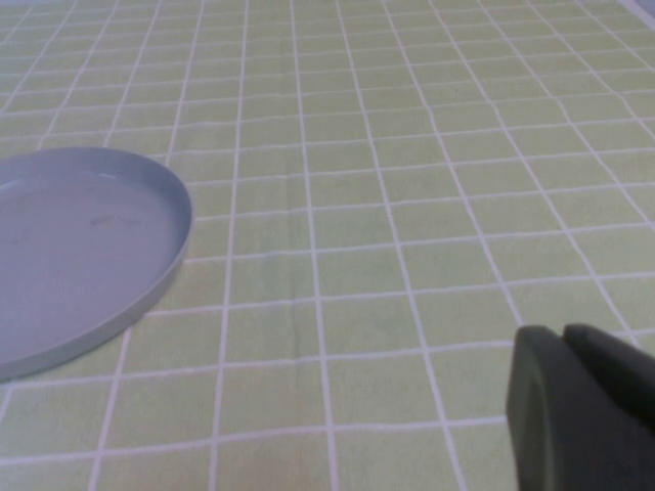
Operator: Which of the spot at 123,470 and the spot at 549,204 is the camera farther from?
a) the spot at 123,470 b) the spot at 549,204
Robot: b)
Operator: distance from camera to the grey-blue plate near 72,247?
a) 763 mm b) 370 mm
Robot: b)
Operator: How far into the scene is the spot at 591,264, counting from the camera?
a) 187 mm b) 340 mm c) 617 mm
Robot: b)
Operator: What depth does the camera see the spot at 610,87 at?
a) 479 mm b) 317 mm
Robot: a)
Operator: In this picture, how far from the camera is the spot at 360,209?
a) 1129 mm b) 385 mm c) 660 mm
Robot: b)
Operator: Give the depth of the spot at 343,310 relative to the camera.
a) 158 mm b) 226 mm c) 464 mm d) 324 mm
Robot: d)
